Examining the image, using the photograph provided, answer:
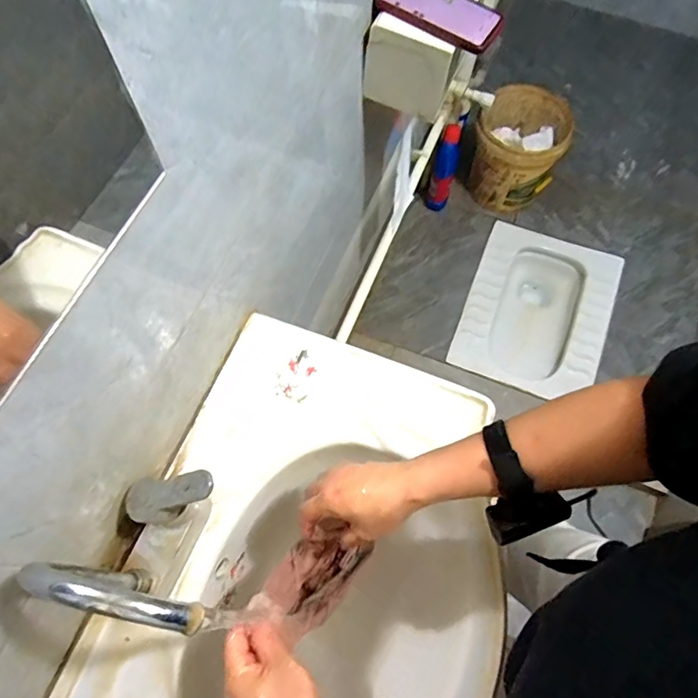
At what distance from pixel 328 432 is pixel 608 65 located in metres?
1.864

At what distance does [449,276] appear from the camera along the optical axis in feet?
4.783

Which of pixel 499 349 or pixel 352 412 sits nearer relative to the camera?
pixel 352 412

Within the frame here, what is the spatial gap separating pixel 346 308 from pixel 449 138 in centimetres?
63.0

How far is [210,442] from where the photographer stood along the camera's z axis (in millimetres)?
599

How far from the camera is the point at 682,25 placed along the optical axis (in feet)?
6.553

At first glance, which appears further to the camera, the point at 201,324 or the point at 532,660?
the point at 201,324

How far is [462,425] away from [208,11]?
465 mm

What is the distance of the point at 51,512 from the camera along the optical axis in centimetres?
41.6

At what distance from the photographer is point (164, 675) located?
0.517 metres

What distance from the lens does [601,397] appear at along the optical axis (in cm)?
39.1

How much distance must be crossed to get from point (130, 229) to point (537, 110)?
4.683 ft

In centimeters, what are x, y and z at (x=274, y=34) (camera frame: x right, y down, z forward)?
(-6.9, -29.4, 50.0)

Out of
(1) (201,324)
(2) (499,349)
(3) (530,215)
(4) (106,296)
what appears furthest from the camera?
(3) (530,215)

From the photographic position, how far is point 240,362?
2.094ft

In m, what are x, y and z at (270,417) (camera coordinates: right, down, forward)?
(-0.095, 0.085, 0.617)

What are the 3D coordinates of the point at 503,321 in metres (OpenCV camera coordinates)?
(0.452, -0.077, 1.479)

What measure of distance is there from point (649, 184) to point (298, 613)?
5.480 ft

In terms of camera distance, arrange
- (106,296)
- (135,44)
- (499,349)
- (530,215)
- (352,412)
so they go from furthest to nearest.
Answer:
(530,215), (499,349), (352,412), (106,296), (135,44)

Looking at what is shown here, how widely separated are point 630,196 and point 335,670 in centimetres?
157.5

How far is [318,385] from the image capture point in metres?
0.632

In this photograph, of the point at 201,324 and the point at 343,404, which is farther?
the point at 343,404

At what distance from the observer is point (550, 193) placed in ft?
4.974
